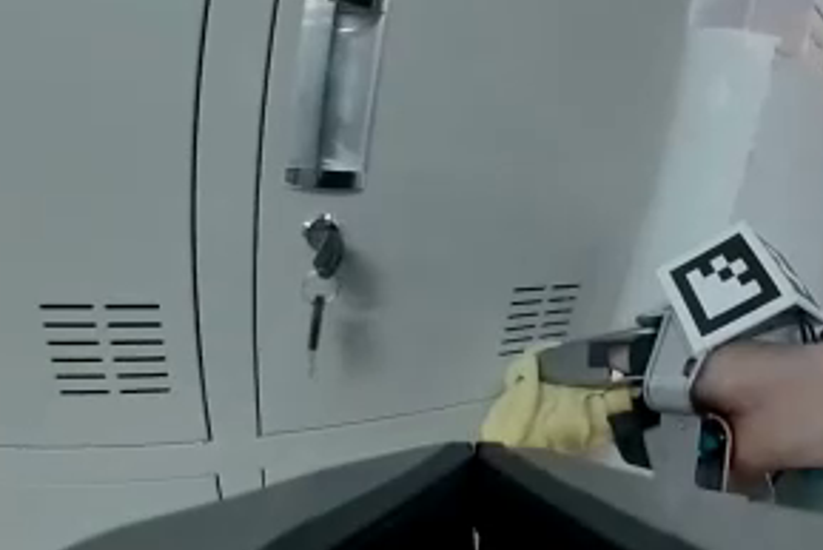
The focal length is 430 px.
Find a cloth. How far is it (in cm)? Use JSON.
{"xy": [548, 417], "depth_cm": 30.5}
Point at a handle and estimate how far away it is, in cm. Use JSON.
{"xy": [346, 15], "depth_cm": 19.7}
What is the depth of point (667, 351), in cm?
23.5
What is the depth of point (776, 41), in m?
0.276
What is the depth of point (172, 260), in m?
0.195
